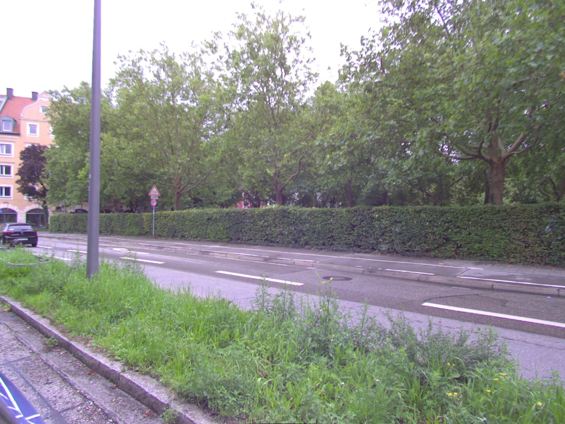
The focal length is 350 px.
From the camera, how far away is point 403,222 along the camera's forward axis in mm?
13365

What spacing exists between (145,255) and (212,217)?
5584mm

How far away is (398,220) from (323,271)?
415 cm

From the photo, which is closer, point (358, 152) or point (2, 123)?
point (358, 152)

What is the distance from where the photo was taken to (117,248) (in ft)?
64.9

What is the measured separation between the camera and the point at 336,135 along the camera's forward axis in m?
15.7

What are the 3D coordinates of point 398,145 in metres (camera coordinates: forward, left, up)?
(16.13, -5.34, 2.95)

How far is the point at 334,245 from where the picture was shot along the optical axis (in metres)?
15.5

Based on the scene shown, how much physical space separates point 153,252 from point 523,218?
1506cm

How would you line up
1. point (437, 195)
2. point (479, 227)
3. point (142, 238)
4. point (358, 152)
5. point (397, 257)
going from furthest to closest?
point (437, 195) > point (142, 238) > point (358, 152) > point (397, 257) > point (479, 227)

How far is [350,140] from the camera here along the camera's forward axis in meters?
16.3

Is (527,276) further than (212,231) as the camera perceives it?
No

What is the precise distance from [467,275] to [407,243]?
378 centimetres

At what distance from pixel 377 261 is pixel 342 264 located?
127cm

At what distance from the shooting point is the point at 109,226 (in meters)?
29.9

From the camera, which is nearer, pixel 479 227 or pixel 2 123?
pixel 479 227

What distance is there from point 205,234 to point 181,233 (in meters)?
2.46

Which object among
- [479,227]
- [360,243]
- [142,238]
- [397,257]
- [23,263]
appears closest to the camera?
[23,263]

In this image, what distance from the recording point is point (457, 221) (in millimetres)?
11859

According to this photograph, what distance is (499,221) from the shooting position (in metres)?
11.1

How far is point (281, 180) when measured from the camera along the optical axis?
23.6 meters

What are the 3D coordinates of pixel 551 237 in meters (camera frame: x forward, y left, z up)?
(10.33, -7.89, -0.72)

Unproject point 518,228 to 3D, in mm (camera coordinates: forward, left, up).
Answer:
(10746, -7208, -478)
